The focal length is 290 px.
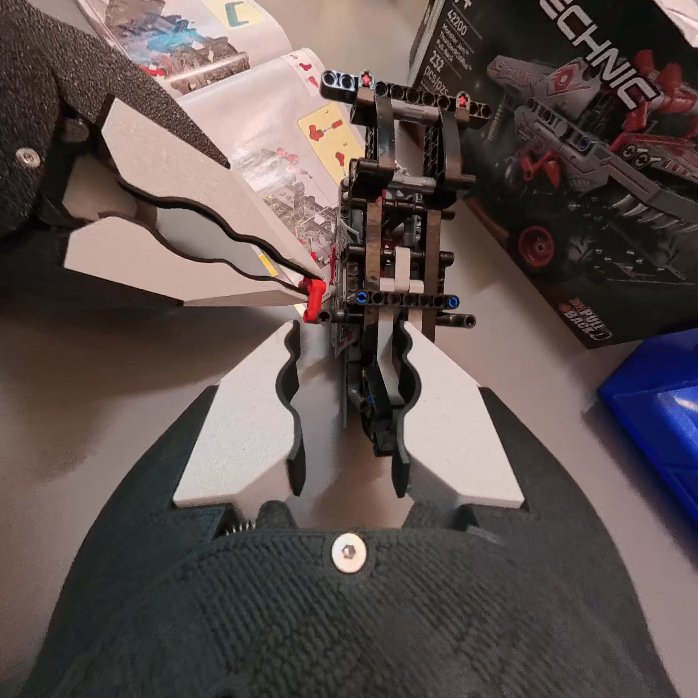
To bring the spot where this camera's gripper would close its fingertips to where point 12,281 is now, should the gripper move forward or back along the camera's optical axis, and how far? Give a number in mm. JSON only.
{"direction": "back", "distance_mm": 48}

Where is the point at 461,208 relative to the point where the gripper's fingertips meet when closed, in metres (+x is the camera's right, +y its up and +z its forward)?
(0.100, 0.110, 0.108)

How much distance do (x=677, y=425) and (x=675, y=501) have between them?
0.334 feet

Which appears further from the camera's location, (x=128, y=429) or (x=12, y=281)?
(x=128, y=429)

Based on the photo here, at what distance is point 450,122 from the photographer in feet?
0.456

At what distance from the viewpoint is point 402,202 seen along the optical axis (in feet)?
0.486

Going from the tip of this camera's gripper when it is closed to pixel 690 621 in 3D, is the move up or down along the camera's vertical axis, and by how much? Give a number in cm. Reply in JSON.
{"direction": "down", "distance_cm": 22.0}

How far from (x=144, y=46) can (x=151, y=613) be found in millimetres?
346

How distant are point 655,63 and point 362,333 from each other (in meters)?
0.187

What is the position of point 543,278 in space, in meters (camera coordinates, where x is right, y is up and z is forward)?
(0.163, 0.059, 0.246)

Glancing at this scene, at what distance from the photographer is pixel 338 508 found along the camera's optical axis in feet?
0.625

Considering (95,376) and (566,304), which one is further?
(566,304)

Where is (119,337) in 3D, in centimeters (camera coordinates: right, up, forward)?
(-14.5, 0.7, 18.6)

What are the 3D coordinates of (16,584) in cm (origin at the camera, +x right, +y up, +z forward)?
(-17.3, -12.2, 15.2)

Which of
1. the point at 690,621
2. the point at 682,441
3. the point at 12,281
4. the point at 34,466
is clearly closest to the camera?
the point at 12,281

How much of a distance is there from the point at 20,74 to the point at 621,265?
1.000ft

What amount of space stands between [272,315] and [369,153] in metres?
0.116

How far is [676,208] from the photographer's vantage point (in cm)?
16.1

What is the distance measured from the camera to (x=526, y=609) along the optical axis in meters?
0.044

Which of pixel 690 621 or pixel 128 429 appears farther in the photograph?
pixel 690 621

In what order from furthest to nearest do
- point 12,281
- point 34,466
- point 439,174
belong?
point 34,466 → point 439,174 → point 12,281

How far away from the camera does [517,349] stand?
24.2 centimetres

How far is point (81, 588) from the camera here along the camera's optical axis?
4.8 cm

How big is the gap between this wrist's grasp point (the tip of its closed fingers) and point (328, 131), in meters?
0.184

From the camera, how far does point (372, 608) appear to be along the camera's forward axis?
4.3 cm

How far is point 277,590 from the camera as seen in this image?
45 millimetres

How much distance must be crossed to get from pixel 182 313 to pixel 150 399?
0.191 feet
